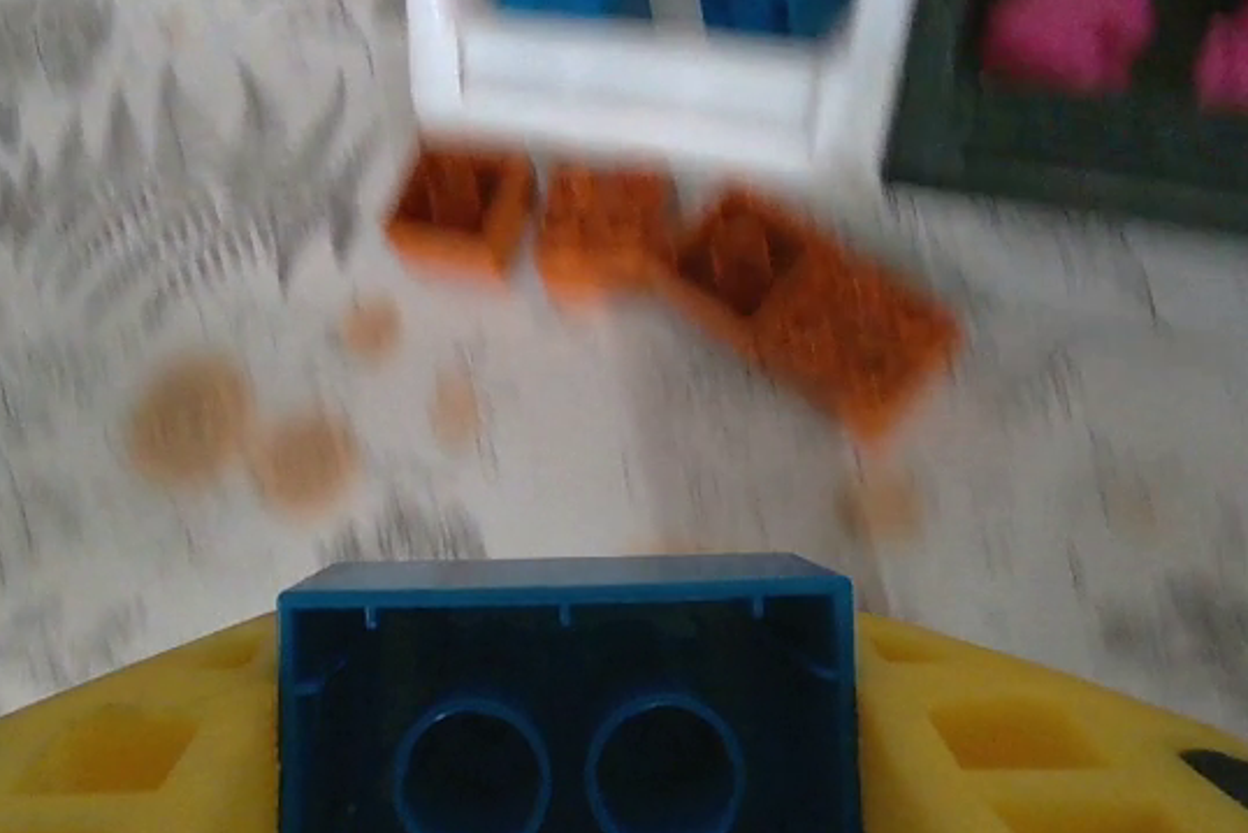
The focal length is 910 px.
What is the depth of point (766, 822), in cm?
7.9
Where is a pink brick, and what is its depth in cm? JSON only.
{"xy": [1075, 24], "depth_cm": 20.0}
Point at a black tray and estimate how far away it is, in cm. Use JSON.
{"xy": [1142, 151], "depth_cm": 17.8}
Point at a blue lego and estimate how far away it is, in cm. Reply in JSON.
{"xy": [606, 715], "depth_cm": 7.6}
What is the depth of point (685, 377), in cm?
22.2
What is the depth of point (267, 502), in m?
0.235
